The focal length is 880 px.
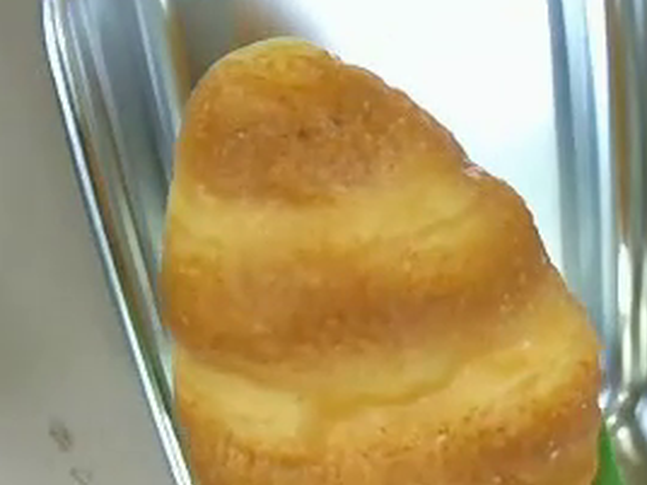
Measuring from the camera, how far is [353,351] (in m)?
0.096

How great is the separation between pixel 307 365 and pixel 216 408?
0.014 m

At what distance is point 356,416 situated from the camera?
0.098 meters

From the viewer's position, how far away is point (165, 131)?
190 millimetres

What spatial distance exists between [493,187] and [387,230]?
0.053 feet

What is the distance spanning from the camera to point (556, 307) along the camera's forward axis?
105 mm

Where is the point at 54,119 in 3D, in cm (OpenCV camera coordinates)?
(-6.1, -2.8, 19.1)

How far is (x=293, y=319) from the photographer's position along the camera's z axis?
96 millimetres

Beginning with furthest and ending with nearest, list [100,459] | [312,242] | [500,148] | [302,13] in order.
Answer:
[100,459]
[500,148]
[302,13]
[312,242]

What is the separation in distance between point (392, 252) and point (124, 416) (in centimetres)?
15.2

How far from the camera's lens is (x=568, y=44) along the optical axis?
7.72 inches

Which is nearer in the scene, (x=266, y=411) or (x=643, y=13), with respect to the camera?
(x=266, y=411)

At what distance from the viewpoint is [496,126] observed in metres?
0.203

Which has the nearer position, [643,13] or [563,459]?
[563,459]

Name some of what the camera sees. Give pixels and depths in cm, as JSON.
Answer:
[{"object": "croissant", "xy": [375, 406], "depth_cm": 9.7}]

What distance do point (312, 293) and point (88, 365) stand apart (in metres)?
0.139

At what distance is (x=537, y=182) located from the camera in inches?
8.26

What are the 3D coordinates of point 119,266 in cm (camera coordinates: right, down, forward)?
(-3.7, 0.4, 15.6)
